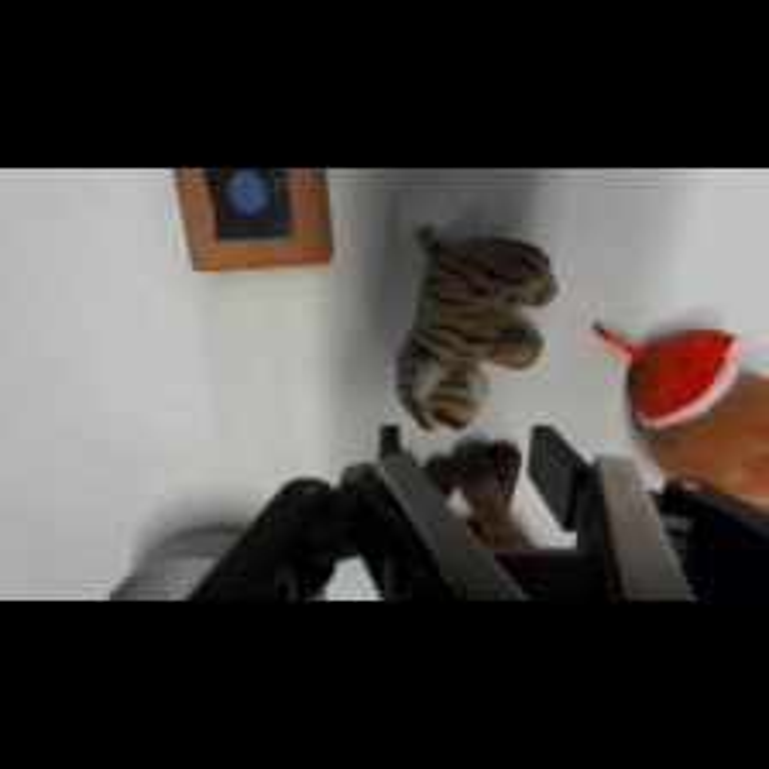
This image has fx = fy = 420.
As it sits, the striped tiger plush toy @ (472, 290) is 68 mm tall.
